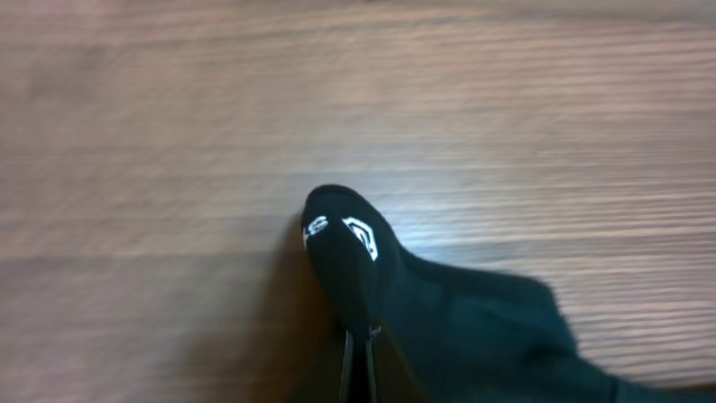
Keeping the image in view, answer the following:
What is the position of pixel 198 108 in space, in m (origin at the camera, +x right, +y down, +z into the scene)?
(-0.089, -0.052, 0.200)

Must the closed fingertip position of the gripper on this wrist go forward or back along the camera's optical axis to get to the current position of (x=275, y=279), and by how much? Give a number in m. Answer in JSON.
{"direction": "forward", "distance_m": 0.084}

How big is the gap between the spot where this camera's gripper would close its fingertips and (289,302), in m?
0.089

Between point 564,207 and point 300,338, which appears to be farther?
point 564,207

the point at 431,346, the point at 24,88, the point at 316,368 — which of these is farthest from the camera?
the point at 24,88

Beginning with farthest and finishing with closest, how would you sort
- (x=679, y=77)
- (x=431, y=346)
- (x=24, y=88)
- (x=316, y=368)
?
1. (x=679, y=77)
2. (x=24, y=88)
3. (x=431, y=346)
4. (x=316, y=368)

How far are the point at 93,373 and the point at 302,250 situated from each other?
105 mm

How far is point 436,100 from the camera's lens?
220mm

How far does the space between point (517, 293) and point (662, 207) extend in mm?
119

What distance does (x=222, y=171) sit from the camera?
191mm

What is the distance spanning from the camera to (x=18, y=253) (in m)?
0.168

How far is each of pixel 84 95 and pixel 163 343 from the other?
138 mm

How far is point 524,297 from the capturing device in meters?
0.181

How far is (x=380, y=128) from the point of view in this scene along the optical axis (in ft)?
0.690

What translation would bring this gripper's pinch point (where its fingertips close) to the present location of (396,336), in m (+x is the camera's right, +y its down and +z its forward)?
(0.018, 0.028, 0.073)

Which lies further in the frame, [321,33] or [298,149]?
[321,33]

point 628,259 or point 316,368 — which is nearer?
point 316,368

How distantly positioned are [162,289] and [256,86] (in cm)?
11.9

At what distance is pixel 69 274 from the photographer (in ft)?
0.550

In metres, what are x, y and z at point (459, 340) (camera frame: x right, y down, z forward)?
(0.047, 0.066, 0.173)

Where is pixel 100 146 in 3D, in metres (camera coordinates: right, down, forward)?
(-0.135, -0.029, 0.187)

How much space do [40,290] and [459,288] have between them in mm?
195

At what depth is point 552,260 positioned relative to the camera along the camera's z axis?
20.0 centimetres

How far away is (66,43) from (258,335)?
7.63 inches

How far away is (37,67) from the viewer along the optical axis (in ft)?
0.639

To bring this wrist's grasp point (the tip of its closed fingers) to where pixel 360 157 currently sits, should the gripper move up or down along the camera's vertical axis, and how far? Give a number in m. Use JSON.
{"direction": "up", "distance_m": 0.059}

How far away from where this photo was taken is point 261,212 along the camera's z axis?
7.38 inches
